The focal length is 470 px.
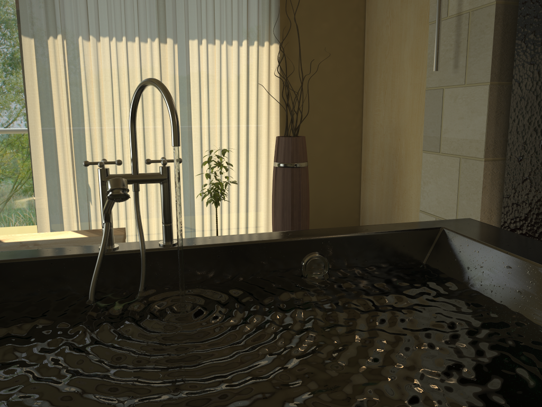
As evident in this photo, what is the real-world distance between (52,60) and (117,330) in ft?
8.58

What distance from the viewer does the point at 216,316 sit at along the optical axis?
1.14 m

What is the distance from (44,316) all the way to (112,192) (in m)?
0.35

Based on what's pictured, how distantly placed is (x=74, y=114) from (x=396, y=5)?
7.59 feet

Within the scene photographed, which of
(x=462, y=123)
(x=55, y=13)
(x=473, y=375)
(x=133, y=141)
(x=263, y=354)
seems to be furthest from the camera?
(x=55, y=13)

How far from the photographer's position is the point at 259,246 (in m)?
1.39

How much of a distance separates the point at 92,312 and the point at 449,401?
84 cm

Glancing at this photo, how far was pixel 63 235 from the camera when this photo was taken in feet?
9.29

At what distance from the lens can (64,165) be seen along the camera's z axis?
10.6ft

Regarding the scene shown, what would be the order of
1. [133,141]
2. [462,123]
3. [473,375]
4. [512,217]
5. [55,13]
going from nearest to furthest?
[473,375] → [133,141] → [512,217] → [462,123] → [55,13]

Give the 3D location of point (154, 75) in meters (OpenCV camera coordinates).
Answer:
(-0.82, -0.84, 3.29)

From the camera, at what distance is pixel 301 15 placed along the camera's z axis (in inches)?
138

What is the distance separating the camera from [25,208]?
3.42 m

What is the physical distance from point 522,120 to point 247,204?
2182mm

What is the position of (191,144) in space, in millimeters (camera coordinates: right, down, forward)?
(-577, -378, 3423)

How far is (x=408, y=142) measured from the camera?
3.12 m

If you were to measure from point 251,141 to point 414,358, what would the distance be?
2726 millimetres

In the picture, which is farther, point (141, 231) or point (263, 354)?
point (141, 231)

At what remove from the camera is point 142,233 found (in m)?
1.30

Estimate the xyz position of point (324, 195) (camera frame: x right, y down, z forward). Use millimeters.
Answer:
(431, -4, 3806)

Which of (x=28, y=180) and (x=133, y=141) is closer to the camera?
(x=133, y=141)

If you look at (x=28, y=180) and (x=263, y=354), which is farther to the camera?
(x=28, y=180)

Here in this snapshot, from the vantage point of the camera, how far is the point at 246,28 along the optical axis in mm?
3404
